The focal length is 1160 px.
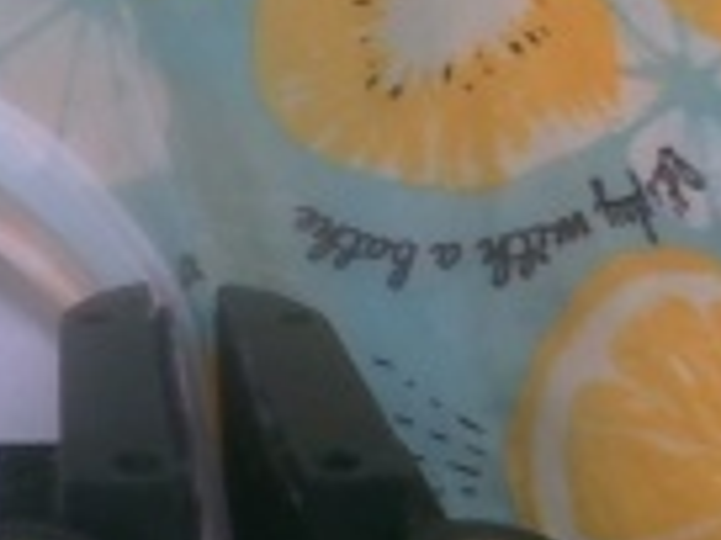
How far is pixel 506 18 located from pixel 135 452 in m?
0.072

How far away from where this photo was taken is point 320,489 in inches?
2.98

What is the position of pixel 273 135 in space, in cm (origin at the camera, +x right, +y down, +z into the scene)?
(-0.9, -1.3, 11.7)

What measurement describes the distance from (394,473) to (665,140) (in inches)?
2.17

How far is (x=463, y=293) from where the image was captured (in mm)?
104

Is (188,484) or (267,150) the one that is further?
(267,150)

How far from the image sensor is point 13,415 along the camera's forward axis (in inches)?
4.17

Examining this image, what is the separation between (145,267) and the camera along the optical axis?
100 mm

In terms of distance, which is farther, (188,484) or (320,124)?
(320,124)

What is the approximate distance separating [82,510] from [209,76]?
0.201 feet

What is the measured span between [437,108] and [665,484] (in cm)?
4.3

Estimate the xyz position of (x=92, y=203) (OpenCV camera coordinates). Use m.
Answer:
(-0.024, -0.006, 0.104)

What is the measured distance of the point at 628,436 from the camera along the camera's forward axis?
9.9cm

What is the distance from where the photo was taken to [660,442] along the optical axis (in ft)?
0.325

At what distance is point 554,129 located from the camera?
4.63 inches

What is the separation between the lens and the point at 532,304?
104mm

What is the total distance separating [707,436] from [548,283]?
17mm

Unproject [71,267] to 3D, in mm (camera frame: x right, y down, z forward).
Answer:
(-26, 0, 101)

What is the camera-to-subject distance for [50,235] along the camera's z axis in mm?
102

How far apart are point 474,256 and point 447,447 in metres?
0.018
